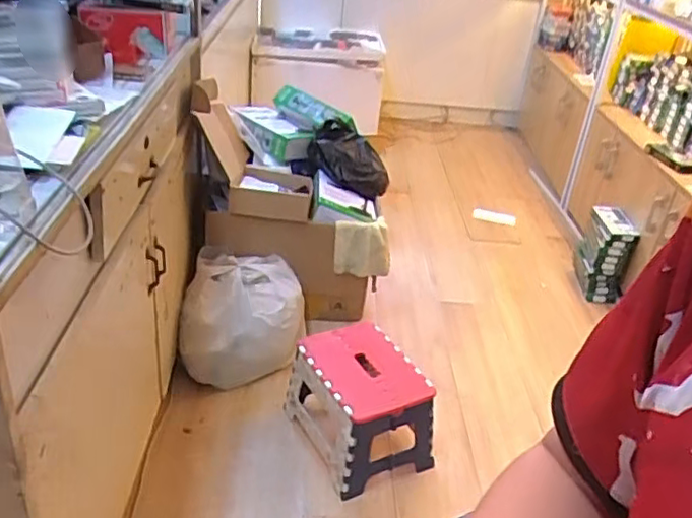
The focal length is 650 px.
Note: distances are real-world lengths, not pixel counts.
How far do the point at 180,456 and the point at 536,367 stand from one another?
0.956 meters

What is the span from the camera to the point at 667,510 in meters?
0.257

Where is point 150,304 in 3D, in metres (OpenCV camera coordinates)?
(-0.387, 0.090, 1.288)

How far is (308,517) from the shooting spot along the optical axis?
50.05 inches

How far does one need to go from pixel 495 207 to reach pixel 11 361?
1883mm

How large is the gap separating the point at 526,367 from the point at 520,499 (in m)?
1.412

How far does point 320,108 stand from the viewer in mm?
1947

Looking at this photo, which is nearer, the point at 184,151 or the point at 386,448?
the point at 386,448

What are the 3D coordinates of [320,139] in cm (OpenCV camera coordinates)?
(-7.2, -33.8, 183.6)

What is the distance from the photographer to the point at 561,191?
2.454 meters

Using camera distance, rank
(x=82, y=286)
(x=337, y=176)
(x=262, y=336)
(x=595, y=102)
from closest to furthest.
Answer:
(x=82, y=286) < (x=262, y=336) < (x=337, y=176) < (x=595, y=102)

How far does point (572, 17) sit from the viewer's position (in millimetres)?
2659

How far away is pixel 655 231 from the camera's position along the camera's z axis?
180.9cm

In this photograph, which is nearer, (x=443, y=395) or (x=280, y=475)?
(x=280, y=475)

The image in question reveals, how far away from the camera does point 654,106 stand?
204.8 cm

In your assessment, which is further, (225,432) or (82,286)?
(225,432)

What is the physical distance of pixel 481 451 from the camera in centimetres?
155.7

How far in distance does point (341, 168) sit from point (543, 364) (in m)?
0.778

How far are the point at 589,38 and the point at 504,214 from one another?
0.783 m

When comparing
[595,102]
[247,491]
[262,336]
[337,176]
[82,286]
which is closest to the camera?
[82,286]

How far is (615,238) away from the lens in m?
1.914

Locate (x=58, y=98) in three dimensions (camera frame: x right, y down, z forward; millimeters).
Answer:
(-457, -256, 1034)

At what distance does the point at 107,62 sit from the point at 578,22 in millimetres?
2005
